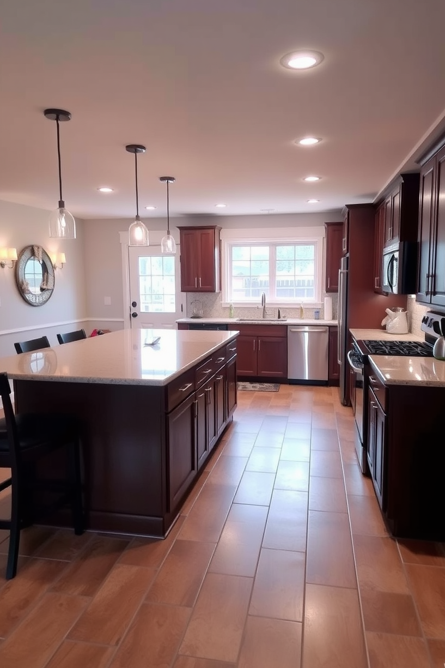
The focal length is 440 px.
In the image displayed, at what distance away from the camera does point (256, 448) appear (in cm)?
377

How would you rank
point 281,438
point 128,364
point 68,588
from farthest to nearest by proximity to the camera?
point 281,438 > point 128,364 > point 68,588

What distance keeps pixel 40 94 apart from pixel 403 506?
2.91 meters

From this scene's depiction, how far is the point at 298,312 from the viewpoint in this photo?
21.3ft

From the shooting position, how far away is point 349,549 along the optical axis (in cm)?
232

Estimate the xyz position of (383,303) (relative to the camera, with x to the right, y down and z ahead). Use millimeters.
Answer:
(1743, -328, 4717)

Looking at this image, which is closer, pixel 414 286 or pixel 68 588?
pixel 68 588

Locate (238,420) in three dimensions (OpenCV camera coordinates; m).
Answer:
(0.17, 0.90, 4.58)

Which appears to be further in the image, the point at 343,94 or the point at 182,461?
the point at 182,461

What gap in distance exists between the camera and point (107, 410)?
2.48 meters

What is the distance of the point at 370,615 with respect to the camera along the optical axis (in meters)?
1.85

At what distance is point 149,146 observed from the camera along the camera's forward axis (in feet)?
10.5

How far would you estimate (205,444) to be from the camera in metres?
3.32

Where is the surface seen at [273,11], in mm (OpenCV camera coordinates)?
(186, -1165, 1594)

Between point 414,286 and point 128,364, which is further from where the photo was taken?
point 414,286

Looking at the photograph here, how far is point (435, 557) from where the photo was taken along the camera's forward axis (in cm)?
225

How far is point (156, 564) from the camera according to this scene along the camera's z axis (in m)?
2.24

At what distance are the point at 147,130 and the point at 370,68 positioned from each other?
143 cm

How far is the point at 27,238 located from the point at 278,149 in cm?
377

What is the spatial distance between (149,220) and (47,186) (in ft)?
7.82

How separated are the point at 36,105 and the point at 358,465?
10.5 ft

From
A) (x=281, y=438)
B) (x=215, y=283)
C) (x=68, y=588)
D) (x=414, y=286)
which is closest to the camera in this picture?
(x=68, y=588)

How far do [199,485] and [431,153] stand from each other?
2.78 m
